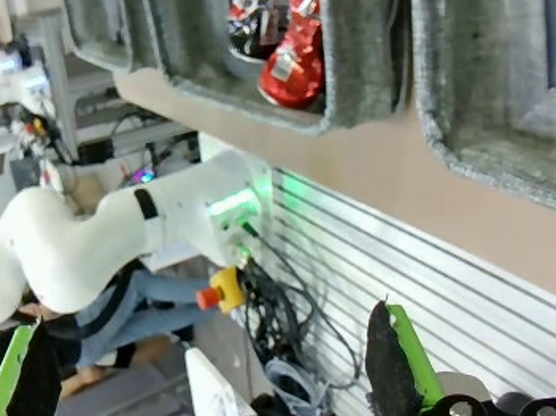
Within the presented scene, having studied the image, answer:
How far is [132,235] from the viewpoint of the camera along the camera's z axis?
86.7 centimetres

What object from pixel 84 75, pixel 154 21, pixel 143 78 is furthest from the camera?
pixel 84 75

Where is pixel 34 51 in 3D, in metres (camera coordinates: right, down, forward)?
(-0.979, -0.635, 2.146)

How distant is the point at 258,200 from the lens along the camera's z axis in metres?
0.948

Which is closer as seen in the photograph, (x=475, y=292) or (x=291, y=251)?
(x=475, y=292)

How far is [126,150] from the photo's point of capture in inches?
98.35

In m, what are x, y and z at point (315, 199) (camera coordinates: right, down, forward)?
(0.054, -0.012, 0.832)

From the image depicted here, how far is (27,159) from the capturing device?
262.5 cm

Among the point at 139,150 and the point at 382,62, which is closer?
the point at 382,62

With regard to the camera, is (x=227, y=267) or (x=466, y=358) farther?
(x=227, y=267)

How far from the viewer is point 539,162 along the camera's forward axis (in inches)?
10.98

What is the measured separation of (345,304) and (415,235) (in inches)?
8.27

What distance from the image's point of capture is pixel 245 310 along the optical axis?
108.0cm

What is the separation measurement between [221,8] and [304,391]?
70.4 cm

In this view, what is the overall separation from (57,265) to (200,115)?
301 mm

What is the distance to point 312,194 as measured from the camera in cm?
83.4

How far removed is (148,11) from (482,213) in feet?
1.250

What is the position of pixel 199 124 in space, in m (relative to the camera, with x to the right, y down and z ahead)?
(-0.100, -0.107, 0.737)

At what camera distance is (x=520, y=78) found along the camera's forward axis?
1.032 feet

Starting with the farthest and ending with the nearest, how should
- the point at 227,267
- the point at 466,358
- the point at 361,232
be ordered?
1. the point at 227,267
2. the point at 361,232
3. the point at 466,358

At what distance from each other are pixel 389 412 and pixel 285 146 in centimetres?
46.9

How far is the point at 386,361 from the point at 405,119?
321 millimetres

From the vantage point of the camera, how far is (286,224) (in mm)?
913
